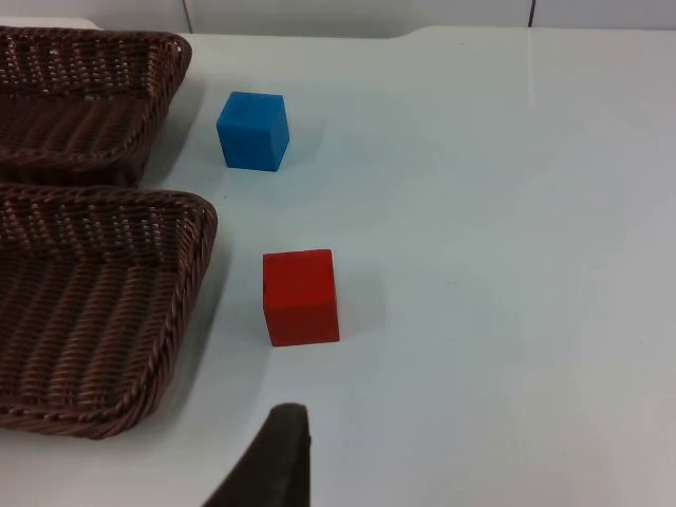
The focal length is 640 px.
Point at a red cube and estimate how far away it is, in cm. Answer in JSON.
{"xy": [300, 298], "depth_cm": 43.3}
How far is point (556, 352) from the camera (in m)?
0.450
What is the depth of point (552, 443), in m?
0.408
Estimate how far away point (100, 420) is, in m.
0.370
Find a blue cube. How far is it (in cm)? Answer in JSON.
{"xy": [252, 130], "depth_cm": 55.7}
